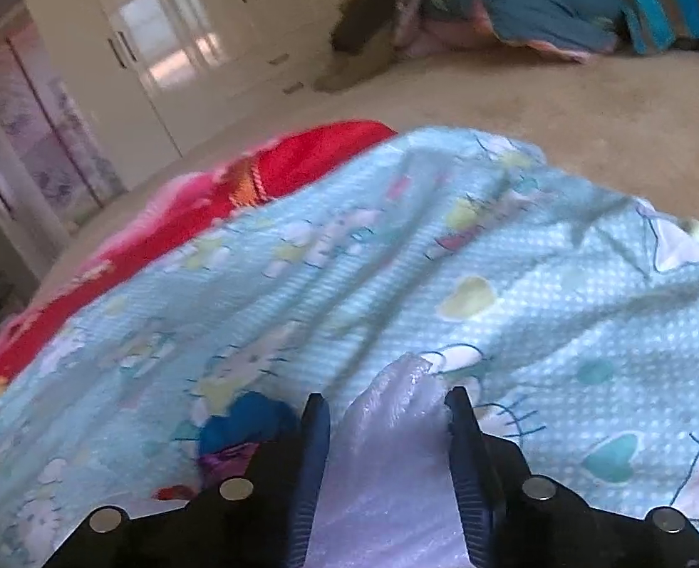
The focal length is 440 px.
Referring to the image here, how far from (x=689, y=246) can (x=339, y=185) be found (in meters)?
0.369

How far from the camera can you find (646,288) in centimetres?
21.5

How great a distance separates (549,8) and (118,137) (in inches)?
94.97

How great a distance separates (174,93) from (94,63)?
1.838 feet

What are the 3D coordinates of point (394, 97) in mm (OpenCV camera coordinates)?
(101, -447, 982)

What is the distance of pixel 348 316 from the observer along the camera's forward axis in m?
0.314

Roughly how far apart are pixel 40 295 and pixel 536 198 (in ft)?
3.859

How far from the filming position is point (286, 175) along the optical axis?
606 millimetres

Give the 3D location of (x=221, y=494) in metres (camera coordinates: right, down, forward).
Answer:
(-0.025, 0.039, 0.073)

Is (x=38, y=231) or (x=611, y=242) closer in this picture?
(x=611, y=242)

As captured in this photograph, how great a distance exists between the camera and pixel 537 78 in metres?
0.719

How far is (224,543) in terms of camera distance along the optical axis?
2.39 inches

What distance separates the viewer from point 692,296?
188 mm

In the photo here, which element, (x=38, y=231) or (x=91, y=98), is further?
(x=38, y=231)

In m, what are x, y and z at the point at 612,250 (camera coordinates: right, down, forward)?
(0.163, -0.023, 0.238)

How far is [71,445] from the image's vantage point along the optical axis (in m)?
0.336

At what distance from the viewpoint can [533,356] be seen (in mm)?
225

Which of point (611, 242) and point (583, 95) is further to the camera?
point (583, 95)

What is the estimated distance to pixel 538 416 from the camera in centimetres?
19.9

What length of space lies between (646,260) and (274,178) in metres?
0.501

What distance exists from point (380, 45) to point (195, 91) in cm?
149.5

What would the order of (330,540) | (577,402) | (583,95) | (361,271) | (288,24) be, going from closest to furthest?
(330,540), (577,402), (361,271), (583,95), (288,24)

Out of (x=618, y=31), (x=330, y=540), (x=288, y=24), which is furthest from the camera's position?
(x=288, y=24)
